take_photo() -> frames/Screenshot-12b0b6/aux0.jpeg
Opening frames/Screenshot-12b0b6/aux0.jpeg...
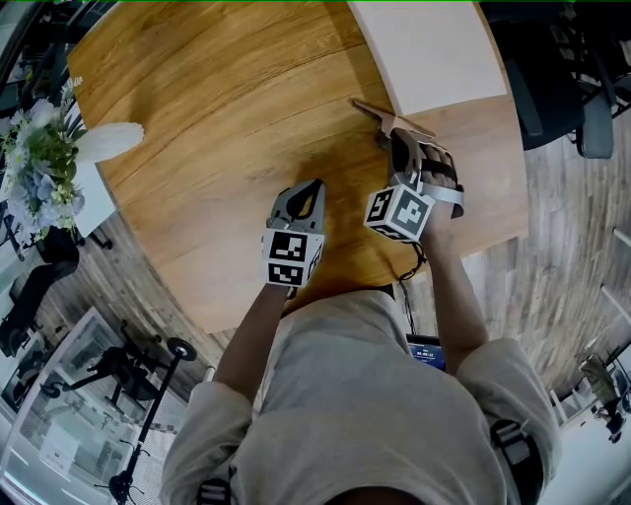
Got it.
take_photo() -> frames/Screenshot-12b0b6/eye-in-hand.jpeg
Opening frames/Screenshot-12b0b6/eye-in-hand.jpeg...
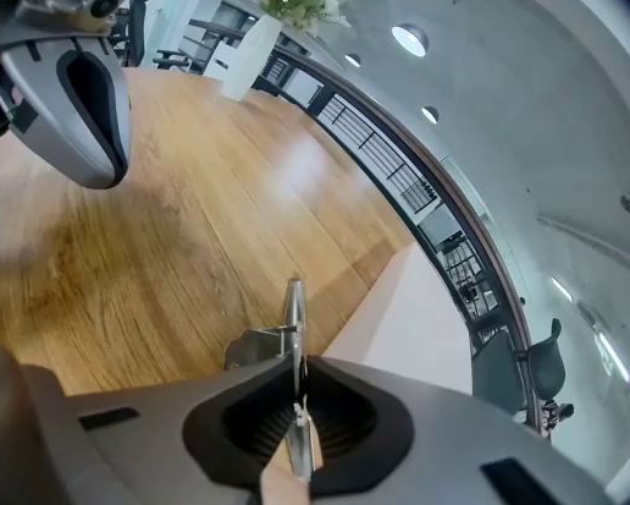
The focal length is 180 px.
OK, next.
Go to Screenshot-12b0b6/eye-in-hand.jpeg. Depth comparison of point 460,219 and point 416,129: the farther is point 416,129.
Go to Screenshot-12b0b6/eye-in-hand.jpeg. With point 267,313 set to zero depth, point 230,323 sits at -1 in.
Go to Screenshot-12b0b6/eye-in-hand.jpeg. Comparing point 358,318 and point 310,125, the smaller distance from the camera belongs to point 358,318.
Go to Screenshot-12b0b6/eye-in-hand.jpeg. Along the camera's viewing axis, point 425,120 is 168 in out.
